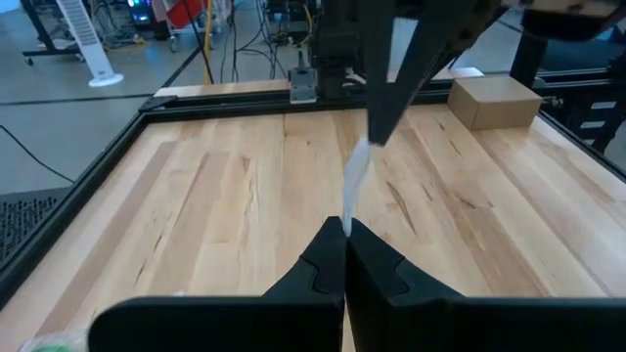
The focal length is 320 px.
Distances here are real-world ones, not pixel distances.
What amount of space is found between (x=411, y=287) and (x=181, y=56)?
390.9 centimetres

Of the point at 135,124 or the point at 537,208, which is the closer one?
the point at 537,208

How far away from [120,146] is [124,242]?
0.742 feet

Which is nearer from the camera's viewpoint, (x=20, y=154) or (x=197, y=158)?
(x=197, y=158)

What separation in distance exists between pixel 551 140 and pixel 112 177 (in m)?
0.68

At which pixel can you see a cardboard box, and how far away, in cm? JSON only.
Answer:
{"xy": [494, 101], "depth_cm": 50.3}

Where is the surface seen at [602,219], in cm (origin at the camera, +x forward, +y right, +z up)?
(36.1, 33.0, -4.6)

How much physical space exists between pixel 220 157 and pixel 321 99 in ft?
0.76

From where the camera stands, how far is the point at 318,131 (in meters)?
0.55

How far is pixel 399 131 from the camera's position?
0.54 metres

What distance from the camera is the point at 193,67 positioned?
120.85 inches

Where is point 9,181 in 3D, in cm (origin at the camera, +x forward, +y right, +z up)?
(176.3, -172.0, -1.2)

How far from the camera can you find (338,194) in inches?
16.58

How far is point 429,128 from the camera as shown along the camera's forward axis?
542 millimetres

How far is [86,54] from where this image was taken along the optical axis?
270.9 cm

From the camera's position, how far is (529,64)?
568 mm

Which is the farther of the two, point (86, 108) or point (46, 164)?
point (86, 108)

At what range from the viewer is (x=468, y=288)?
302mm
